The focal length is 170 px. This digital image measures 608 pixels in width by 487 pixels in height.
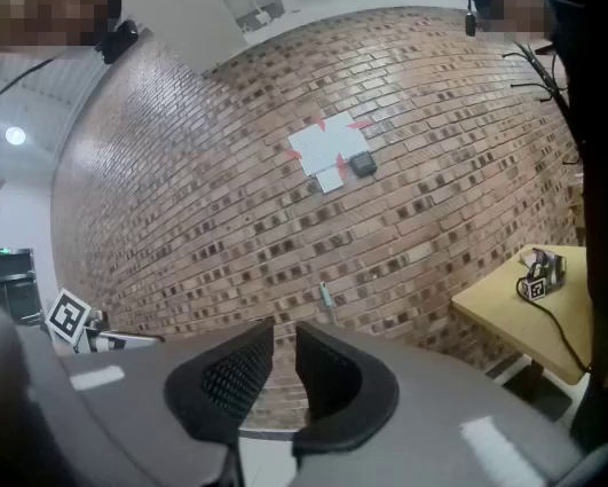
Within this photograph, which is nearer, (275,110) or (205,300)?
(275,110)

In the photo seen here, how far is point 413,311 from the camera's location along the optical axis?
0.684m

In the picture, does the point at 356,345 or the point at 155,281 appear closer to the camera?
the point at 356,345

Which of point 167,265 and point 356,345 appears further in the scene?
point 167,265

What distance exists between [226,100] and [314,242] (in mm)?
932

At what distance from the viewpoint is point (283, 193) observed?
2.402 ft

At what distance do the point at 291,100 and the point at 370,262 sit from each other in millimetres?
843

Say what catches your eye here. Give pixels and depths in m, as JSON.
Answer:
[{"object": "mop", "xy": [326, 296], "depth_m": 0.732}]

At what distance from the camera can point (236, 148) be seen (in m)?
0.749

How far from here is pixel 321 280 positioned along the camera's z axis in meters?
0.734

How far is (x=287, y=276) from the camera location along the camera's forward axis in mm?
753

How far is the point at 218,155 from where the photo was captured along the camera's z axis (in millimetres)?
765

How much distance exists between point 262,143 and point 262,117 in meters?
0.152

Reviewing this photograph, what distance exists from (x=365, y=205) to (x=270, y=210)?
0.405m

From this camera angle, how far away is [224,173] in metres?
0.766

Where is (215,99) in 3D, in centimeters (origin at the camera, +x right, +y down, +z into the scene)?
(-49.8, -85.0, 74.7)

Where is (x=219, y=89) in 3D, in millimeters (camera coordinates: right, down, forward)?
(-483, -920, 740)

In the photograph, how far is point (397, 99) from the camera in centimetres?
62.5
